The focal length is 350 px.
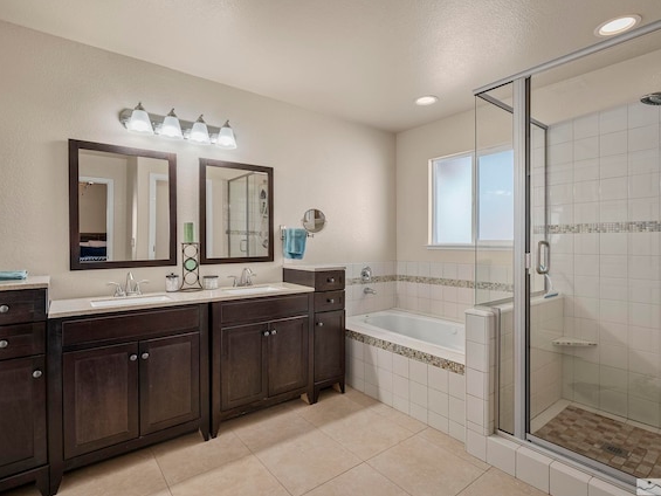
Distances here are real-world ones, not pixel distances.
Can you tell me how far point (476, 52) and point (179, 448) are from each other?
10.4ft

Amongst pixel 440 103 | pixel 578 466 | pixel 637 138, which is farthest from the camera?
pixel 440 103

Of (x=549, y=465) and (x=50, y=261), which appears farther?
(x=50, y=261)

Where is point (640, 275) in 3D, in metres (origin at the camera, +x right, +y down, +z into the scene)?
(1.83, 0.16, 2.05)

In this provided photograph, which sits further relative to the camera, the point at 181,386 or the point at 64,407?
the point at 181,386

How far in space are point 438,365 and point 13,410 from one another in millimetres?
2350

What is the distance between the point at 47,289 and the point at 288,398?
1668 mm

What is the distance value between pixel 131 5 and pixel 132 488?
100 inches

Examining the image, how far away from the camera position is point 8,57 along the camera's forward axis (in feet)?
6.87

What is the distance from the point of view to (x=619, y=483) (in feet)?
5.29

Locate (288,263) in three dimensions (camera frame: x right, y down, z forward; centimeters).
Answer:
(-39, 15, 324)

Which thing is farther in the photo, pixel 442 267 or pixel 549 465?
pixel 442 267

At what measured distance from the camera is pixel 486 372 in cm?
205

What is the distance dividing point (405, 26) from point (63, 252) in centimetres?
252

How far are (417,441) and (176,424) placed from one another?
4.95 feet

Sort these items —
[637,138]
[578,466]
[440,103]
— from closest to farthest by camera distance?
1. [578,466]
2. [637,138]
3. [440,103]

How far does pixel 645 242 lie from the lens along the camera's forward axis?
206 cm

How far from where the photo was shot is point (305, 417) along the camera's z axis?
2.56 m

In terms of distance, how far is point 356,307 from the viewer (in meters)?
3.69

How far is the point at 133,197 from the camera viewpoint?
2.48 metres

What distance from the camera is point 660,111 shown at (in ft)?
6.67

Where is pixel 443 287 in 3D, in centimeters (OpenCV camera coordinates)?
(117, 40, 360)

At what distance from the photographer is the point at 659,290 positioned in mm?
1995
